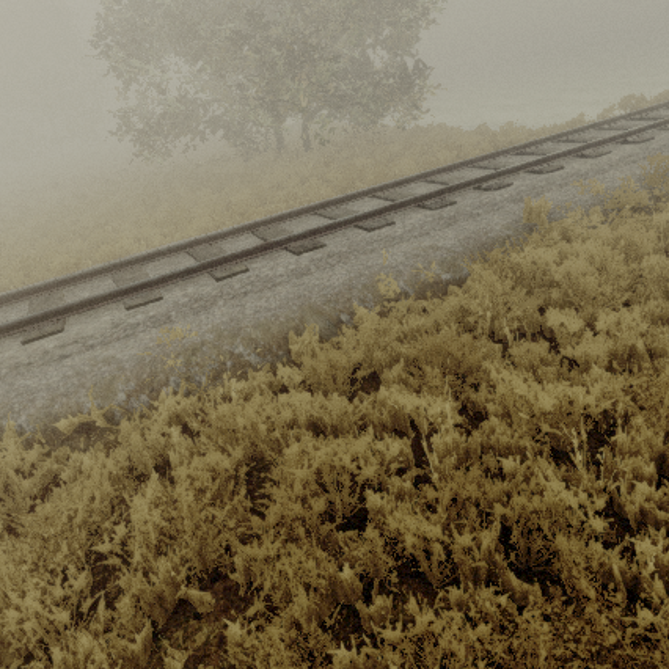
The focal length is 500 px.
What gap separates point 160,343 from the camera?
20.7 feet

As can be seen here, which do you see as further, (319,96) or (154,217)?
(319,96)

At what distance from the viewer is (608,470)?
4.23 m

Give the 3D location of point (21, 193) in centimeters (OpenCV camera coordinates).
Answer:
(-1550, -691, 2277)

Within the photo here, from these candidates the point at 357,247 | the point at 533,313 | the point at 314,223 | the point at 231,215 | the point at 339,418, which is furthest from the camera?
the point at 231,215

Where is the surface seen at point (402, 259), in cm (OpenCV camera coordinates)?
(100, -116, 765)

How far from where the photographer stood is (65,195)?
22.4 m

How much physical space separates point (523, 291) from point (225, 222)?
307 inches

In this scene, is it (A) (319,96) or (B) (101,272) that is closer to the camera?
(B) (101,272)

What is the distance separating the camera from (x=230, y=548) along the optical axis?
418 cm

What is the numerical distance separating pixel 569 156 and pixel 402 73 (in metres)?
8.84

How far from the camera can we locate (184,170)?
20.6 m

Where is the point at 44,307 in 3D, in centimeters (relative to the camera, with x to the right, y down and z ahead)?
(-459, -44, 754)

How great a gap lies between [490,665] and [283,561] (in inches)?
51.4

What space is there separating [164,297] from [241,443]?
331cm

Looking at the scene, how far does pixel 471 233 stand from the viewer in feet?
27.0

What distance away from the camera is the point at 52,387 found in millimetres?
5715

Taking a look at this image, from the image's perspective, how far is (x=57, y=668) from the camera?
126 inches

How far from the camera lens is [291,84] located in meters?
15.0

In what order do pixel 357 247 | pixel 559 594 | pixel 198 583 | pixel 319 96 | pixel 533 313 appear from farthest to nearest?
pixel 319 96
pixel 357 247
pixel 533 313
pixel 198 583
pixel 559 594

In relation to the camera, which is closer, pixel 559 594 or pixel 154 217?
pixel 559 594

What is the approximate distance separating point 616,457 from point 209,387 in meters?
3.92
